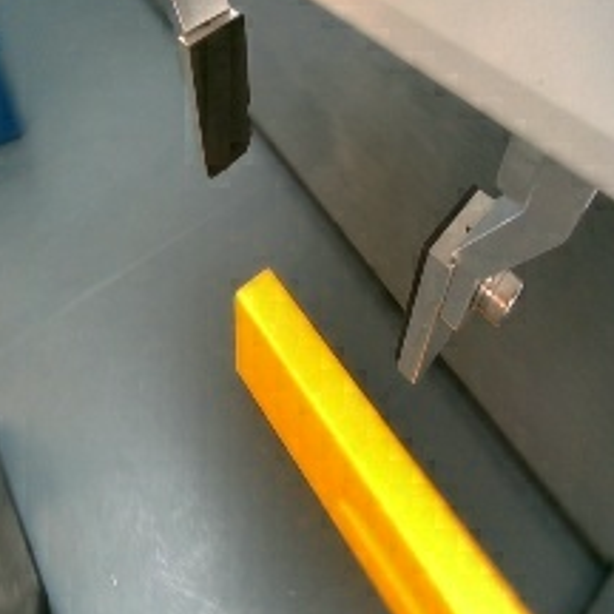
How far into the scene is the spot at pixel 544,302, counting from the camera? Tell me briefly. -> It's roughly 22.1cm from the lens.
How far into the scene is the spot at pixel 83,75, counting from the camera? Tell me briefly. -> It's roughly 34.1cm from the lens.
How far into the scene is the spot at pixel 251,518, counting from the camera? Tell me briefly. -> It's roughly 20.4cm from the lens.
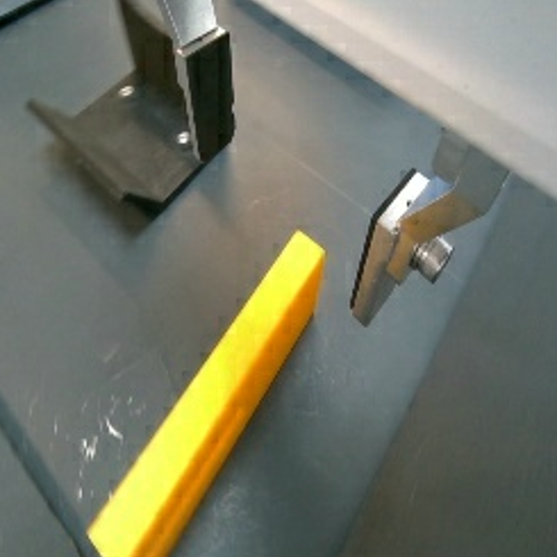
How far into the scene is the spot at pixel 439,492, counting from the camera? Tell me briefly. -> It's roughly 16.8cm from the lens.
How far into the scene is the spot at pixel 132,226, counting from the camera? Tell me briefly. -> It's roughly 27.1cm from the lens.
How far into the scene is the spot at pixel 212,505, counting from the camera? Tell me briefly. -> It's roughly 19.4cm from the lens.
